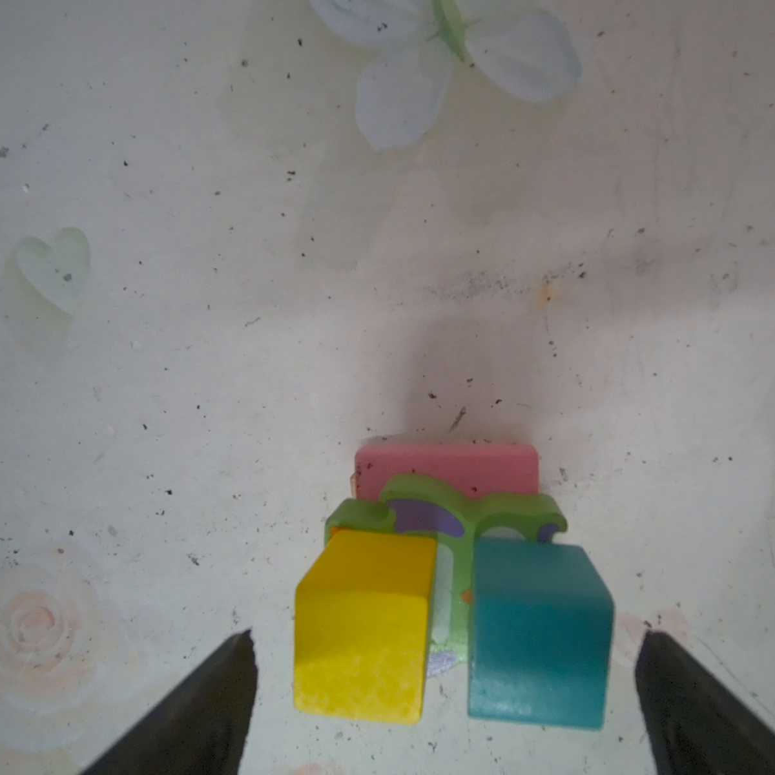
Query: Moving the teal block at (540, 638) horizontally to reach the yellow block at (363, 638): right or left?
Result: left
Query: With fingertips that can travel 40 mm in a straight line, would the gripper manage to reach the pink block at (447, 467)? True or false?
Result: false
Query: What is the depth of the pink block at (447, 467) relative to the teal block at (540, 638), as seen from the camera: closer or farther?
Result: farther
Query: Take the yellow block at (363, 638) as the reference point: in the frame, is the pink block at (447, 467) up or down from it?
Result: up
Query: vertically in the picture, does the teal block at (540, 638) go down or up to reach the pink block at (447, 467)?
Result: up
